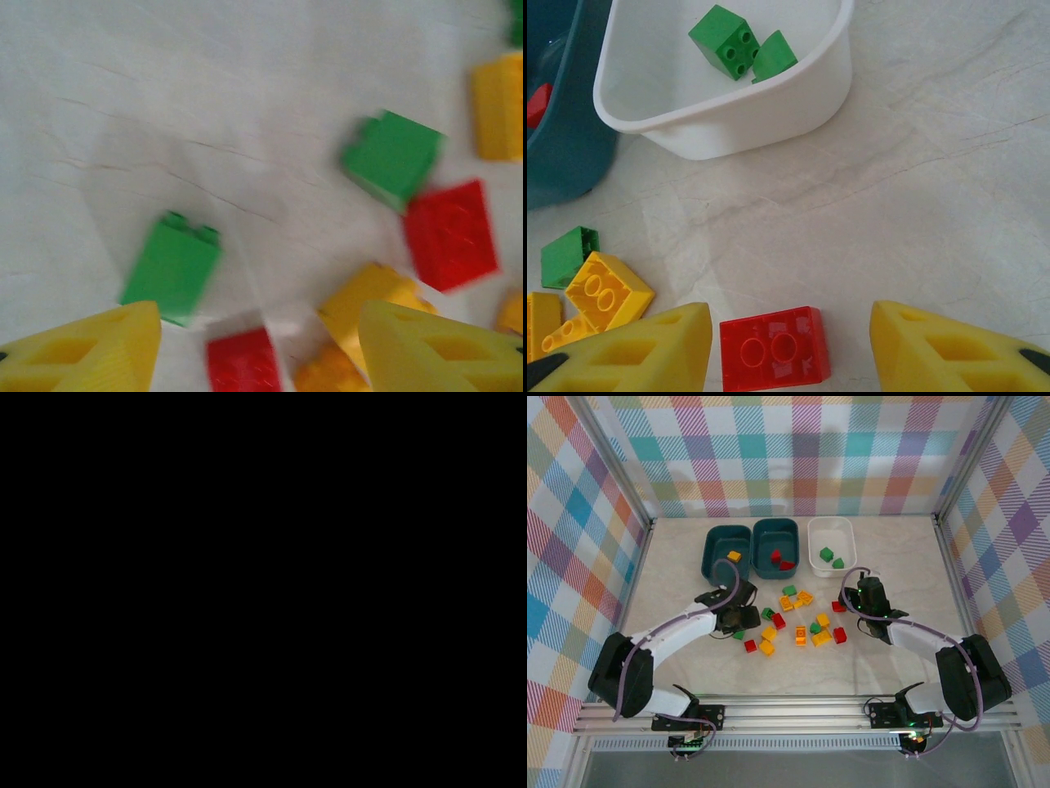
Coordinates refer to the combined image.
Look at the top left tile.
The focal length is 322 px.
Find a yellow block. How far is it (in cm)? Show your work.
Position in the image: (498, 106)
Edge pixels: (496, 59), (496, 161)
Span in pixels = 161 - 59 = 102 px
True span ~ 4.7 cm
Distance from the camera = focal length * true span / span in pixels = 322 * 4.7 / 102 = 14.8 cm
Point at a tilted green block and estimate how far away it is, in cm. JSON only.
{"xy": [392, 157], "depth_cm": 13.6}
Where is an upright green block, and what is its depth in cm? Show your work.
Position in the image: (172, 264)
Edge pixels: (141, 253), (205, 283)
Span in pixels = sqrt((205 - 141)**2 + (283 - 253)**2) = 71 px
True span ~ 3.0 cm
Distance from the camera = focal length * true span / span in pixels = 322 * 3.0 / 71 = 13.6 cm
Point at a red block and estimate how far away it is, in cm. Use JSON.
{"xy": [451, 234], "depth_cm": 14.7}
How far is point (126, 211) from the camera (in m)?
0.14
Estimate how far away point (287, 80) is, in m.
0.15
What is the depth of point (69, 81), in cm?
13.2
